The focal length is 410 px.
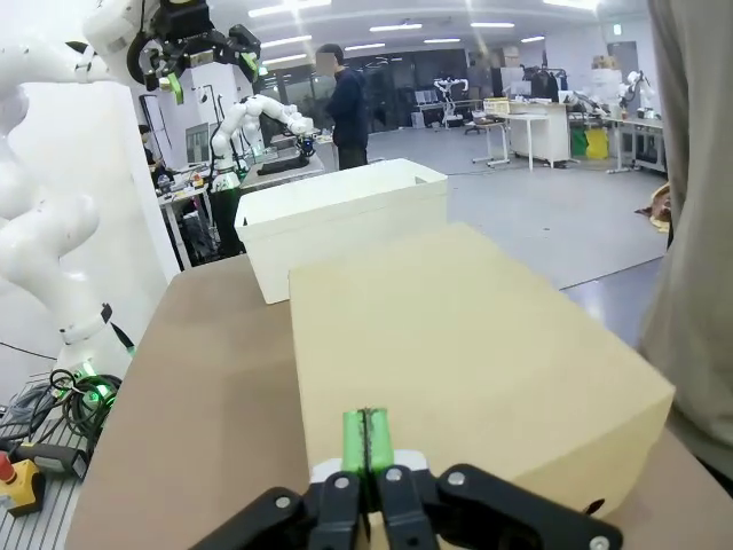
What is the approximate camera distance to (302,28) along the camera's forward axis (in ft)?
16.997

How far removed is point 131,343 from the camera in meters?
0.893

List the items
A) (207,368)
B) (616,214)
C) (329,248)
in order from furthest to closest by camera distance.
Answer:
1. (616,214)
2. (329,248)
3. (207,368)

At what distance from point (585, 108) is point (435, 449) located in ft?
19.917

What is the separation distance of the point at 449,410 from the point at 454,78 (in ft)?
21.009

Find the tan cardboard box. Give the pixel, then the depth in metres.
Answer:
(458, 345), 0.297 metres

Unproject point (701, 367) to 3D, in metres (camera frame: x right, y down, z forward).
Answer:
(0.374, 0.094, 0.349)

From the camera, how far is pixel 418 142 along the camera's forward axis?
584.8cm

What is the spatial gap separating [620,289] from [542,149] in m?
3.578

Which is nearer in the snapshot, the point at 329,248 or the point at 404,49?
the point at 329,248

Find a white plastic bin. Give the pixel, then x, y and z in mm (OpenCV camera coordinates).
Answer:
(344,219), at (-34, -98, 634)

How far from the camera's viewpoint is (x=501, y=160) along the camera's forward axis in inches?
219.27

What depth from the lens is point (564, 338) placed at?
27.6 cm

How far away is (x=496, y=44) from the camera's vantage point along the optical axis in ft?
17.769

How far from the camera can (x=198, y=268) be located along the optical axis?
35.31 inches

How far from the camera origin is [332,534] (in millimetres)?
82

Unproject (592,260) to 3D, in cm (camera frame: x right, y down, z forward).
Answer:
(158.5, -15.8, 261.9)

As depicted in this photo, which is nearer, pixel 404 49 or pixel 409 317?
pixel 409 317

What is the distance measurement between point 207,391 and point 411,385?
0.327m
